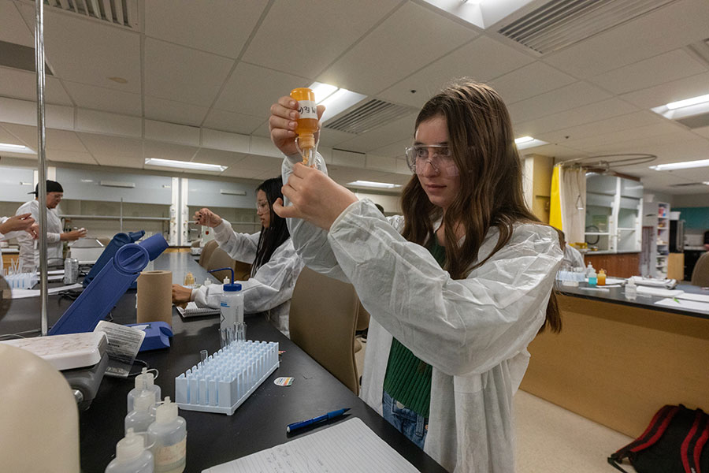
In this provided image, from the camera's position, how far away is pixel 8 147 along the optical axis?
4.94m

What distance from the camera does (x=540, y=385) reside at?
242 centimetres

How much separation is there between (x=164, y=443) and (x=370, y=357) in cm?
58

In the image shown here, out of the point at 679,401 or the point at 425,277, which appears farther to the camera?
the point at 679,401

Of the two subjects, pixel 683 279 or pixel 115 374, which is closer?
pixel 115 374

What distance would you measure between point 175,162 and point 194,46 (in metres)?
4.11

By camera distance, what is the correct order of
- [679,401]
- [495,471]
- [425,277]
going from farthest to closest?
[679,401], [495,471], [425,277]

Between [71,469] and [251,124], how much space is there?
4278 millimetres

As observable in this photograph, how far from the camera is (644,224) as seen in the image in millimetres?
7988

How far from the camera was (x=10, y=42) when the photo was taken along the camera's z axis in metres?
2.31

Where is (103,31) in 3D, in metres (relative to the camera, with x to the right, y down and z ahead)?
(-1.60, -1.31, 2.14)

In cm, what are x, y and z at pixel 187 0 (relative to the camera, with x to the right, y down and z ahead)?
(-92, -130, 185)

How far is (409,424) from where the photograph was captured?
83 centimetres

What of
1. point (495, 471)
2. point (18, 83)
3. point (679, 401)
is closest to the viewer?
point (495, 471)

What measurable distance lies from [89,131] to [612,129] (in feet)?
19.4

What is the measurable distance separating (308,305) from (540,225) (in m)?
0.89

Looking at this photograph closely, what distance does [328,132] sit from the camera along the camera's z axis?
4406 mm

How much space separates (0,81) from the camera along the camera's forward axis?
2.96 m

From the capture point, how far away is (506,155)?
2.56 feet

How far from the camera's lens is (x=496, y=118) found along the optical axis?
2.48 ft

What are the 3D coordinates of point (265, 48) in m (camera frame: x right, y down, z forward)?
(-0.62, -1.30, 2.33)

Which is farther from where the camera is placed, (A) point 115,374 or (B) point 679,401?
(B) point 679,401

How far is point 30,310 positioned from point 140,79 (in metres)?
2.27
